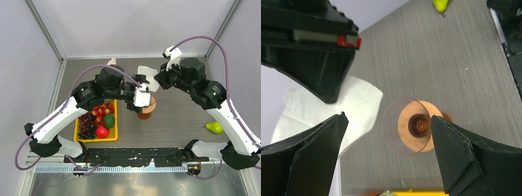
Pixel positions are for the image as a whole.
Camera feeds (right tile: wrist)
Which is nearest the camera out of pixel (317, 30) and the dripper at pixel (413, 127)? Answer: Pixel (317, 30).
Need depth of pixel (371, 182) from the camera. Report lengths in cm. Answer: 61.0cm.
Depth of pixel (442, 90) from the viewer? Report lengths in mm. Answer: 506mm.
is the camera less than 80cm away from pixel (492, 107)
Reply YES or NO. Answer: YES.
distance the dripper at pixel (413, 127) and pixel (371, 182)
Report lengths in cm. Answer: 35.4cm.
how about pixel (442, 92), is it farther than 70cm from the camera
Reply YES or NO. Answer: NO.
